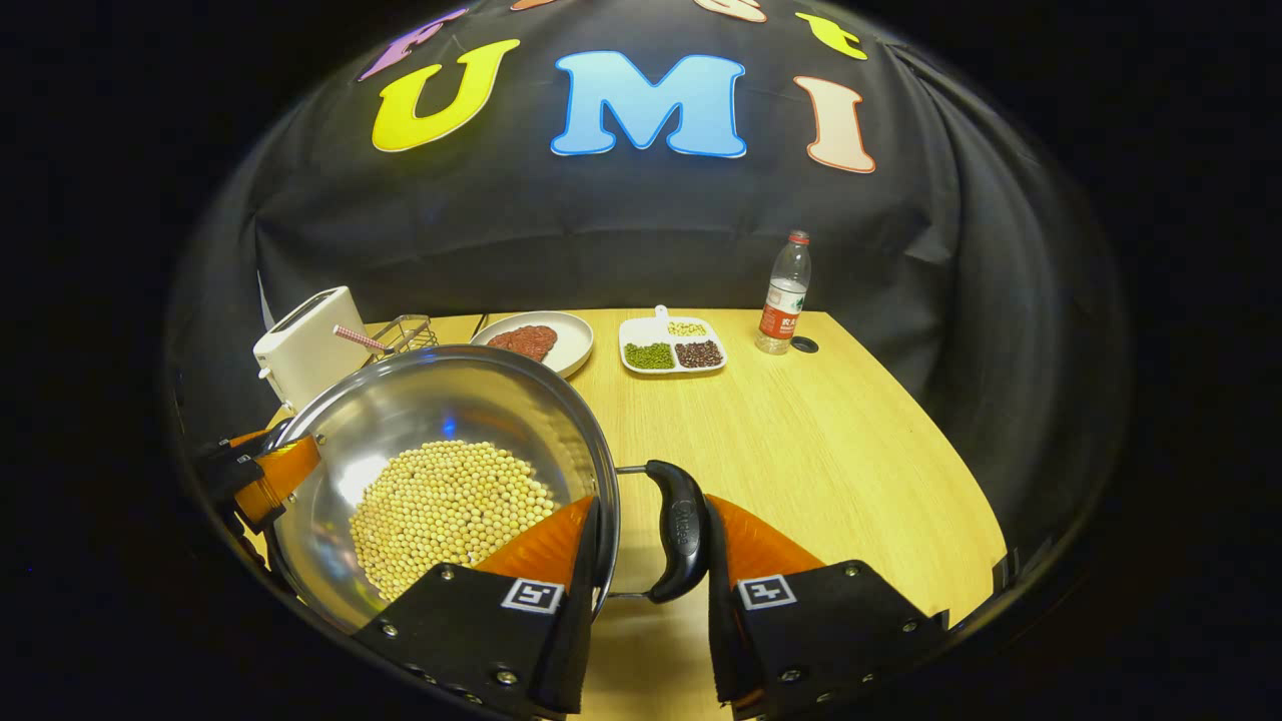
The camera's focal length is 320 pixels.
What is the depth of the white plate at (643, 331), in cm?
53.0
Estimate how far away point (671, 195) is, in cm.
50.9
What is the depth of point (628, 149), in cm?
44.8
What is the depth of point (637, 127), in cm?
41.9
